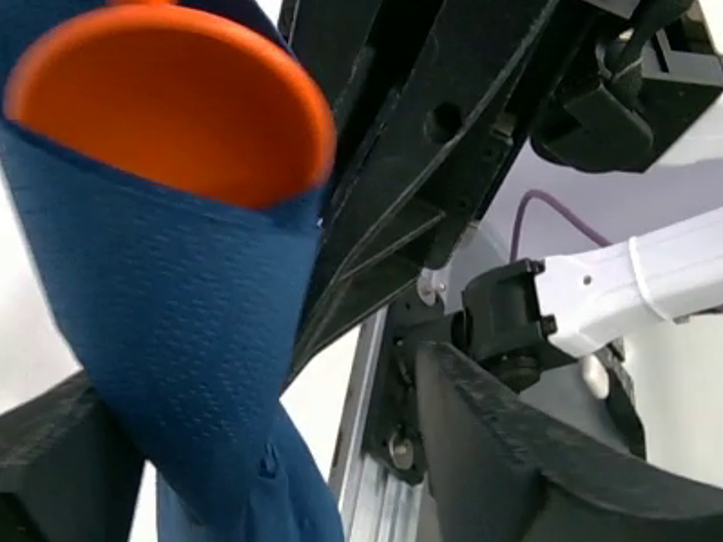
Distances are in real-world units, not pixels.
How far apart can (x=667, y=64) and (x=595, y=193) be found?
1.868ft

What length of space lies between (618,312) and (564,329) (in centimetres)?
3.7

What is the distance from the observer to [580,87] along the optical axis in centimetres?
24.4

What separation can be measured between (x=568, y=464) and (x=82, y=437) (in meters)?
0.067

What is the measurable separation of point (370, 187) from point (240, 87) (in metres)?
0.073

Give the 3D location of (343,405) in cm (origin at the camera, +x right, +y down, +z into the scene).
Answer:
(-1.4, 10.2, 53.8)

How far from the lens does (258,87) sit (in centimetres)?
8.5

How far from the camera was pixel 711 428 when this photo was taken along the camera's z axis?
200.5 centimetres

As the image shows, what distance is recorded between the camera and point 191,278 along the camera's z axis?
0.088 m

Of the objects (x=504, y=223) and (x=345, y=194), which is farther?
(x=504, y=223)

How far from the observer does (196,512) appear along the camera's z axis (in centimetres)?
11.8

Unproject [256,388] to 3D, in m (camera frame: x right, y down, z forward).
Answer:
(-0.016, 0.017, 0.103)

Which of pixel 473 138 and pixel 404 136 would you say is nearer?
pixel 404 136

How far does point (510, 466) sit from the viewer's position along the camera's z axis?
3.40 inches

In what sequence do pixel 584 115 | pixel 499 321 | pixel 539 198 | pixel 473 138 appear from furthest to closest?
pixel 539 198 → pixel 499 321 → pixel 584 115 → pixel 473 138

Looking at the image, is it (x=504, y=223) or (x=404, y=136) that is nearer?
(x=404, y=136)

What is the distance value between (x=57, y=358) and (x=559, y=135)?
0.264 metres

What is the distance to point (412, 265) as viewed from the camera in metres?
0.204

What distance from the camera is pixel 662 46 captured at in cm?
27.1

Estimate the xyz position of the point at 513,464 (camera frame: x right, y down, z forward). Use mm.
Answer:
(18, 23, 85)

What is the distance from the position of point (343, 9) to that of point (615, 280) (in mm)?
382

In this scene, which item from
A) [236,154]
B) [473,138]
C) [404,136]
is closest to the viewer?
[236,154]

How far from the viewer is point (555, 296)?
50.9 centimetres
